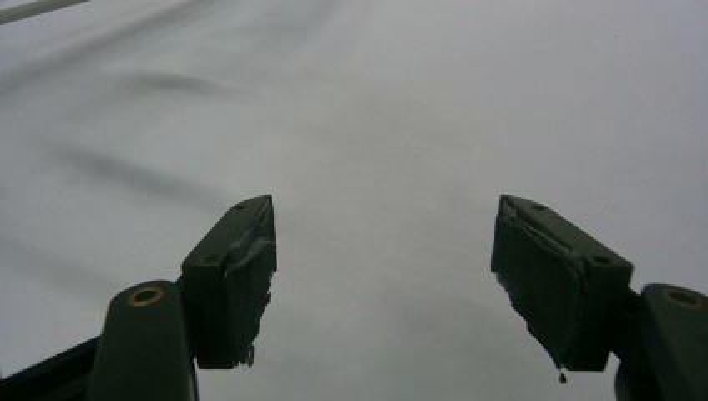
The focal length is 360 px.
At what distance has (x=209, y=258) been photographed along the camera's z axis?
0.070 m

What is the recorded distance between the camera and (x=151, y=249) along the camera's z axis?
6.68 inches

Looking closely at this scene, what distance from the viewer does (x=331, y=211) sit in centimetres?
17.0

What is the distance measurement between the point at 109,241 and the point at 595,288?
0.195m

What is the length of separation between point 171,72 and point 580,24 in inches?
9.69

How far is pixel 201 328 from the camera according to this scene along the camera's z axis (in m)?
0.070

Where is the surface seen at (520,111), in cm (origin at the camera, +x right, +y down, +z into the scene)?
(8.6, -4.6, 18.7)

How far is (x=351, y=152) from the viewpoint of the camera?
18.4 centimetres

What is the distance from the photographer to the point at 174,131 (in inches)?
7.90

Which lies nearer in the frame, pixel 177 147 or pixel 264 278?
pixel 264 278

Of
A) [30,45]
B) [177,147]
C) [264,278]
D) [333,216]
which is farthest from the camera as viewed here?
[30,45]

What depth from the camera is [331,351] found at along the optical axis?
0.468 ft

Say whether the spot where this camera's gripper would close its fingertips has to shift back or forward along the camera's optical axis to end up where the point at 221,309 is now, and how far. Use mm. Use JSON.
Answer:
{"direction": "back", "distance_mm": 43}

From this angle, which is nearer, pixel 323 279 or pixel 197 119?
pixel 323 279

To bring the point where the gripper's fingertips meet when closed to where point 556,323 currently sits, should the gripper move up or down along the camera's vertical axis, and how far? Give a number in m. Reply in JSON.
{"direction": "down", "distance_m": 0.017}

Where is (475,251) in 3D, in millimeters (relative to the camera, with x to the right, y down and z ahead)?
(52, 22, 156)

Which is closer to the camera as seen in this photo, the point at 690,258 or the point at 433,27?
the point at 690,258

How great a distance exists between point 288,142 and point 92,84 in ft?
0.456

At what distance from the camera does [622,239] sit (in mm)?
153

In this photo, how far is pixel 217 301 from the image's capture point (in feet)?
0.226

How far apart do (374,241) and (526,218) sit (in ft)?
0.283

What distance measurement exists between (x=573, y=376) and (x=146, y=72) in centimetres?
27.0

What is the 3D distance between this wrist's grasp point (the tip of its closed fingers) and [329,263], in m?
0.055

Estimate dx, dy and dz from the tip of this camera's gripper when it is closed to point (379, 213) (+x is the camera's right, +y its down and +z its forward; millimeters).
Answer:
(3, -1, 55)

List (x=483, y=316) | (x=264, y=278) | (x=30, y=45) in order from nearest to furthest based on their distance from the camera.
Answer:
(x=264, y=278)
(x=483, y=316)
(x=30, y=45)

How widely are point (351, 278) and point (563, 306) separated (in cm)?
9.7

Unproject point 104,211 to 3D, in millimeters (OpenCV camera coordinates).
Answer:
(-125, 6, 182)
